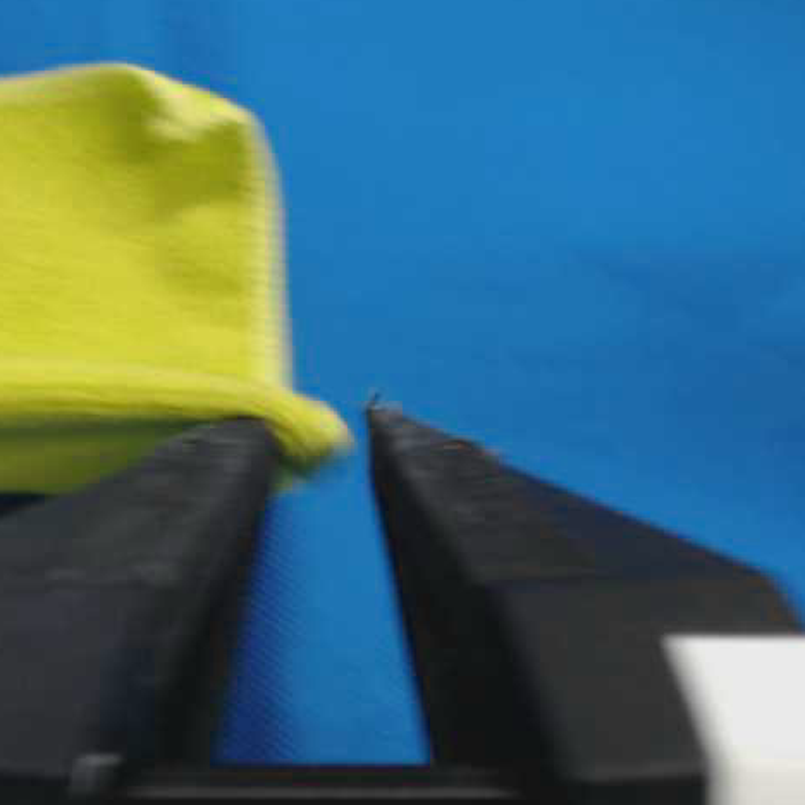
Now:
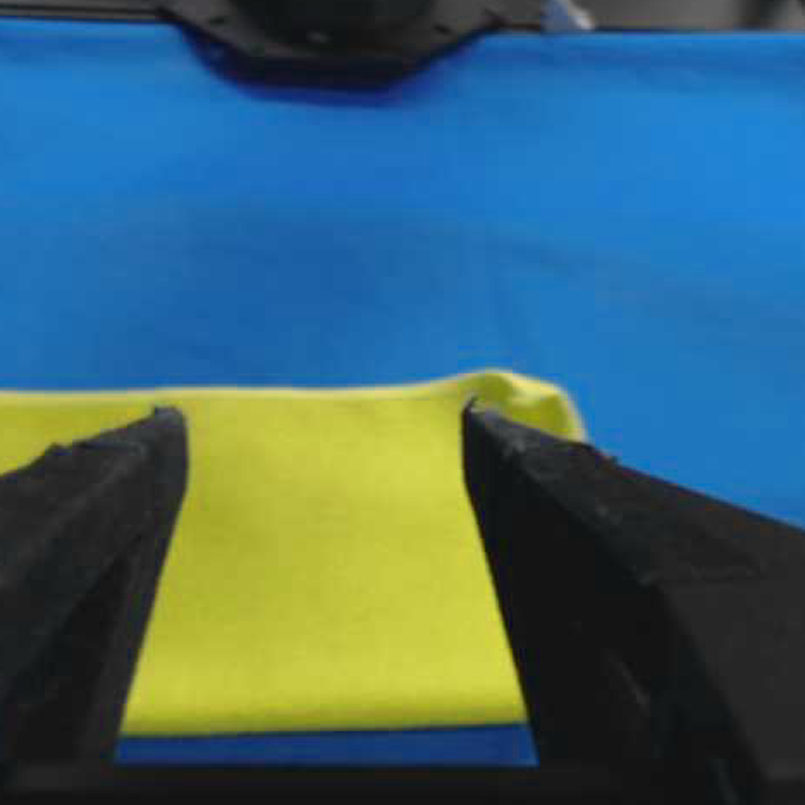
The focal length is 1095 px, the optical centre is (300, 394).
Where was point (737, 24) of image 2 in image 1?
out of view
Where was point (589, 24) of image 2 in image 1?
out of view
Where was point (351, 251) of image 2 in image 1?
out of view
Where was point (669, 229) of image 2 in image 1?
out of view
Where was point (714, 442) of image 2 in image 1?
[501, 163]
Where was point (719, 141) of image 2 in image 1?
out of view
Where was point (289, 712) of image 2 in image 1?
out of view
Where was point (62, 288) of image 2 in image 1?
out of view
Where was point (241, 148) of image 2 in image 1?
out of view
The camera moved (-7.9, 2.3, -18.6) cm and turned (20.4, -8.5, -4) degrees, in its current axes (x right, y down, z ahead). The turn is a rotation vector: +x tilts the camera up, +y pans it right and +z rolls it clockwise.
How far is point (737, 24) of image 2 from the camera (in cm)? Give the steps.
Match in image 1: out of view, so can't triangulate
Estimated depth ~ 70.3 cm
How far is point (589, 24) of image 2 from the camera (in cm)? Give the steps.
Match in image 1: out of view, so can't triangulate
Estimated depth ~ 67.1 cm
